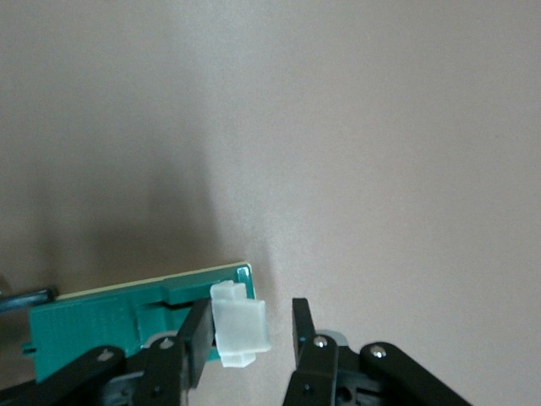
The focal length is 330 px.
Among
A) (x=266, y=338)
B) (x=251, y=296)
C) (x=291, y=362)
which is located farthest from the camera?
(x=291, y=362)

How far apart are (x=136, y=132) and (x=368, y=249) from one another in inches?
7.06

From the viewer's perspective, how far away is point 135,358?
0.120m

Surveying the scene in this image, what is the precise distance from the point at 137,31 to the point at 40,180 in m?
0.115

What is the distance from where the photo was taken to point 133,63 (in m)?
0.215

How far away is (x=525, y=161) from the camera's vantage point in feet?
0.879

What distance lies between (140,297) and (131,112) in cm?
11.8

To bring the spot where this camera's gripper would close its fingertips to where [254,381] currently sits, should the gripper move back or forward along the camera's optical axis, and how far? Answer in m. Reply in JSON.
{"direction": "forward", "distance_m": 0.053}

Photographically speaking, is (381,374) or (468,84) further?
(468,84)

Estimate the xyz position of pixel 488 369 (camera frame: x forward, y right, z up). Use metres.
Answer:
(0.249, 0.166, -0.127)

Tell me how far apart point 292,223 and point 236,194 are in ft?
0.142

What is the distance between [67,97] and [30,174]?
0.175ft

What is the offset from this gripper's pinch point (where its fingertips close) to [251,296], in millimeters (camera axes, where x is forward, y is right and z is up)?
(31, -2, 5)

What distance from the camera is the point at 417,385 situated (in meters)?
0.094

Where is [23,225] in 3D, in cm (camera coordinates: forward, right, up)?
(19.6, -15.1, -1.3)

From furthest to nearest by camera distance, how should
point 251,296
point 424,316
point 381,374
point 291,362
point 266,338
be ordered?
point 424,316
point 291,362
point 251,296
point 266,338
point 381,374

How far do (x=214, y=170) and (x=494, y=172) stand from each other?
0.731ft

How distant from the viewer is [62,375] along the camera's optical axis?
10.3 cm

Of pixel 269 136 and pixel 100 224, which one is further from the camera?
pixel 269 136

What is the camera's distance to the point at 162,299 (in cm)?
17.8

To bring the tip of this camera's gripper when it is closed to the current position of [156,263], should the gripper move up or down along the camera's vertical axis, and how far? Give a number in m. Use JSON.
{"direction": "up", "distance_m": 0.022}

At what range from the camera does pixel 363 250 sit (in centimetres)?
23.6

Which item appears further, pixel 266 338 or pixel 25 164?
pixel 25 164

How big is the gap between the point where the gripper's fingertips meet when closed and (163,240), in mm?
84

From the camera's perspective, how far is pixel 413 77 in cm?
25.4

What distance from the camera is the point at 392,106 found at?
0.816 feet

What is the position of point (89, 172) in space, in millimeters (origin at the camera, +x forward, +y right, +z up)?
(205, -116, 20)
